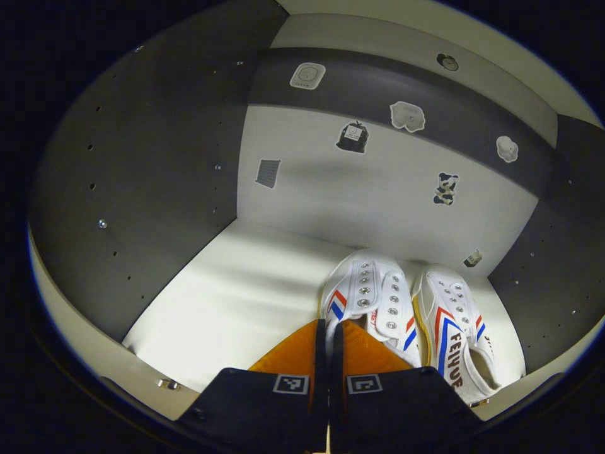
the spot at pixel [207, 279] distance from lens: 20.1 cm
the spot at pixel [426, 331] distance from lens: 15.1 cm
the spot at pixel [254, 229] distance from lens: 30.8 cm
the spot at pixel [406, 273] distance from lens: 26.3 cm
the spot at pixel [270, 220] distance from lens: 32.0 cm
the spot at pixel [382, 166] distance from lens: 24.2 cm
